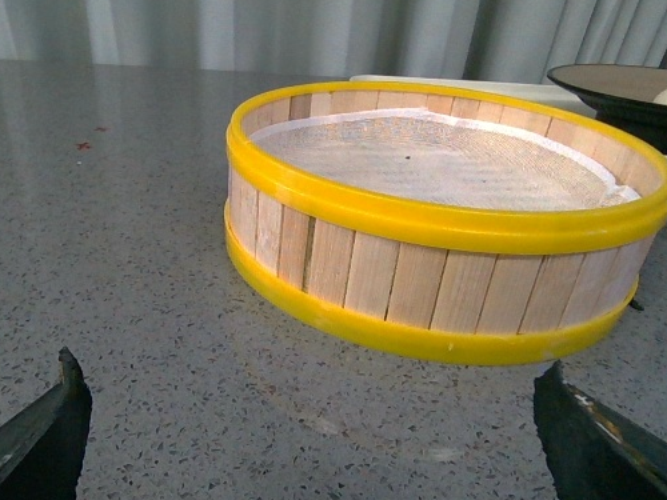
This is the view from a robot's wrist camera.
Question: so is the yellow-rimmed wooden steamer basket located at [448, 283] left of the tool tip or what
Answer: no

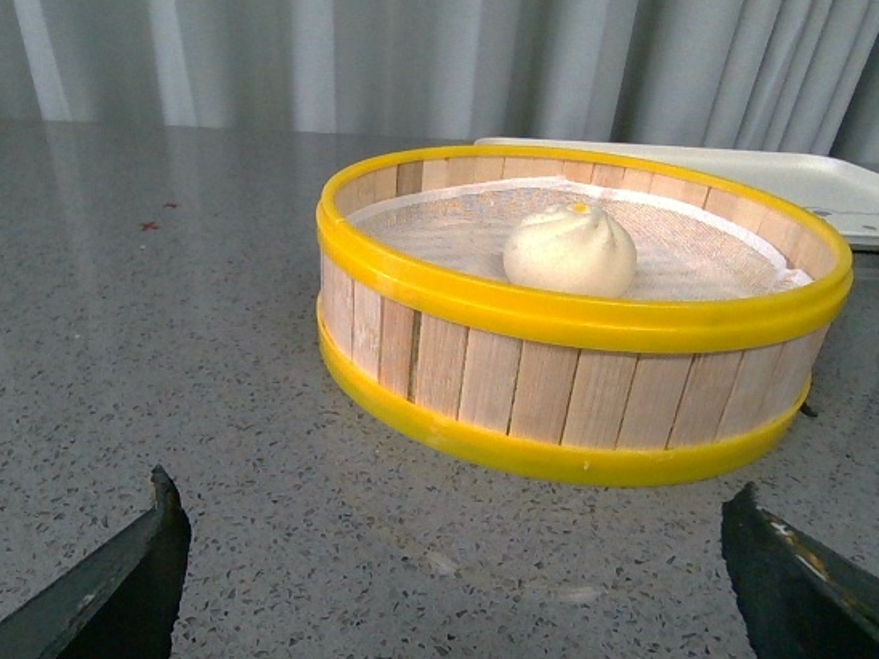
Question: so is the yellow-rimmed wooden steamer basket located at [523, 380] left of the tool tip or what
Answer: no

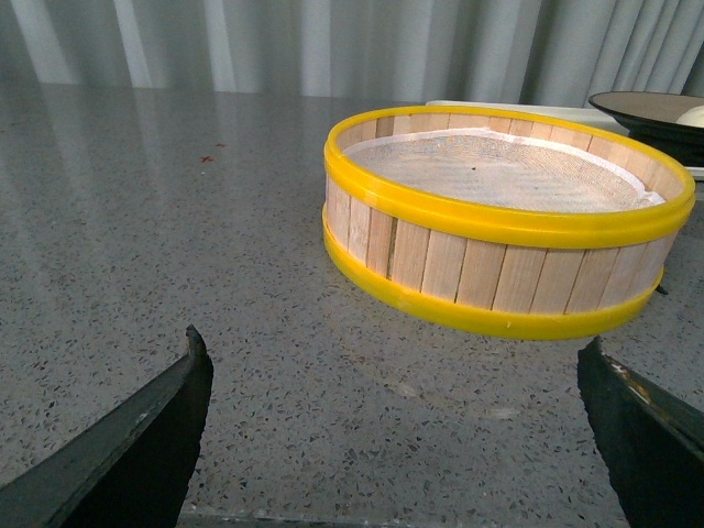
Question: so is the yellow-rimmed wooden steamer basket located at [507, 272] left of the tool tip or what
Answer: no

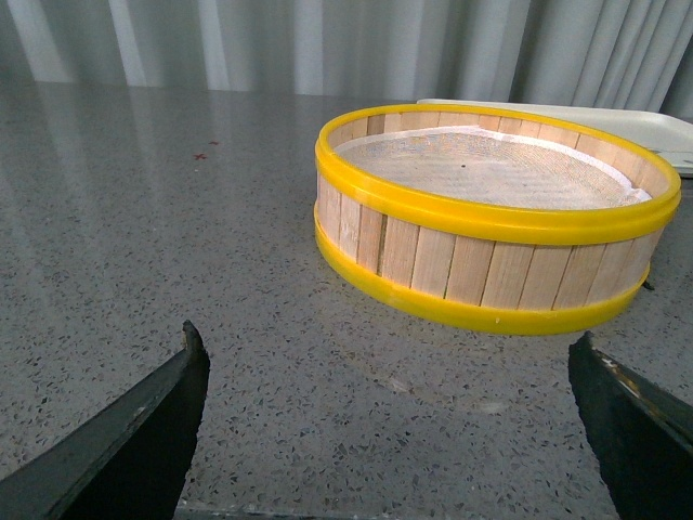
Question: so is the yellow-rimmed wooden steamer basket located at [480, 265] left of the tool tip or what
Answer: no

